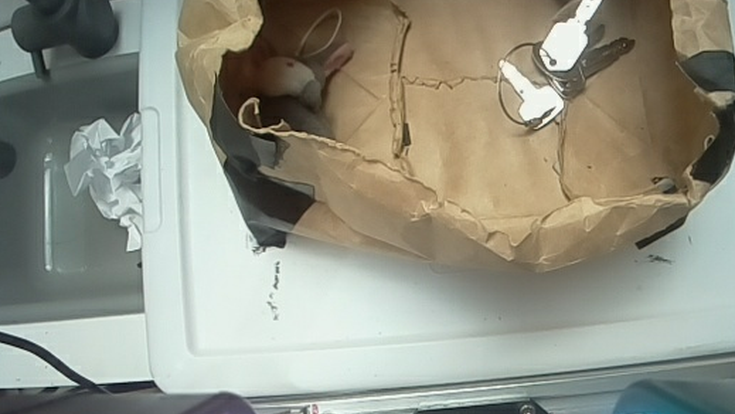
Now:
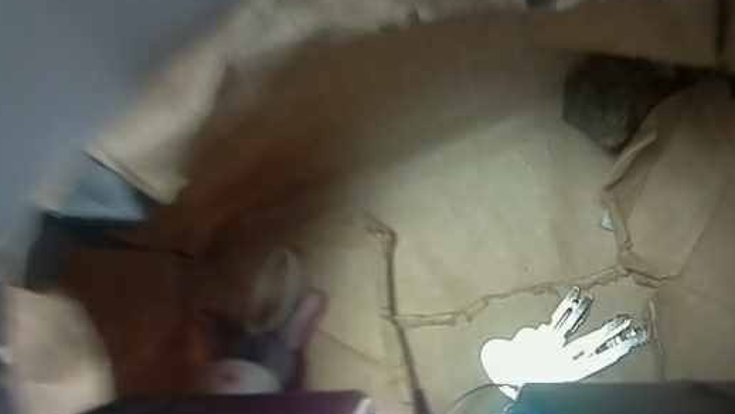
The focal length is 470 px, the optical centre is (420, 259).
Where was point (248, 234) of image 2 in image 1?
out of view
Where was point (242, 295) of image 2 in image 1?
[290, 37]
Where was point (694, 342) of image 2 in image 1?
[585, 130]
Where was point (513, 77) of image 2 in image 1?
out of view
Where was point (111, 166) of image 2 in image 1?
out of view
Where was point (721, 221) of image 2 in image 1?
[617, 64]
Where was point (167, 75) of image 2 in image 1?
out of view
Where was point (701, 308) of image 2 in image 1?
[594, 111]
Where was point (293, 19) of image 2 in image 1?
out of view
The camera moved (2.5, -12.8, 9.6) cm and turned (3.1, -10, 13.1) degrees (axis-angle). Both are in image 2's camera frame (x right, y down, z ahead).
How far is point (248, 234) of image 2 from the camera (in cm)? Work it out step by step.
Same point in image 1: out of view, so can't triangulate
Depth by eye ≈ 22.4 cm
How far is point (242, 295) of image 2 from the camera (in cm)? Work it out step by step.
Same point in image 1: (290, 37)
Lens distortion: small
Without the rotation = (290, 37) rotated by (-3.1, 10, -13.1) degrees = (335, 99)
Parallax in y = 99 − 295 = -196 px
Pixels from centre = 99 − 259 = -160 px
Depth = (focal length × move down − pixels from centre × move ahead) / parallax = (470 × (-12.8) − (-160) × 9.6) / (-196) = (-6016 − (-1536)) / (-196) = -4480 / (-196) = 22.9 cm
